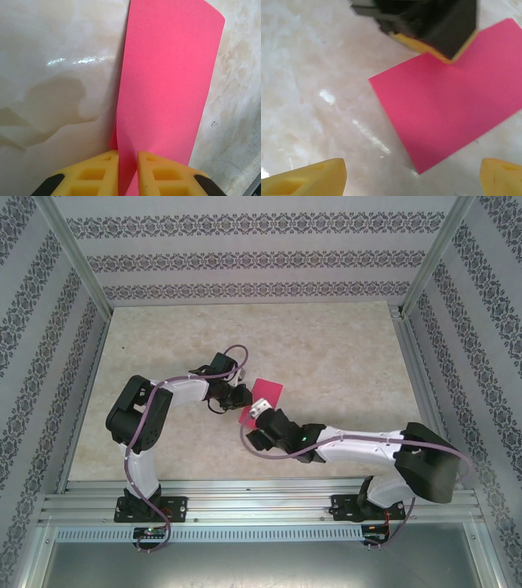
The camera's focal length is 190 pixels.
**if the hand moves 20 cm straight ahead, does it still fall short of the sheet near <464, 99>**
no

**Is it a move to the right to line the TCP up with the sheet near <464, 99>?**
yes

